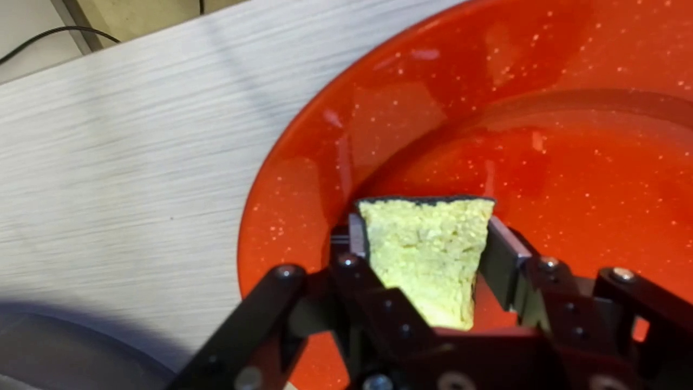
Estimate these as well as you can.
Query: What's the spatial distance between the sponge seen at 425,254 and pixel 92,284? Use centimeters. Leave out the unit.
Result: 20.0
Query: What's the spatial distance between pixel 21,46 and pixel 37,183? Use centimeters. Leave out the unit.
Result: 109.6
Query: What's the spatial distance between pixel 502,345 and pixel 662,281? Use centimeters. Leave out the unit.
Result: 12.4
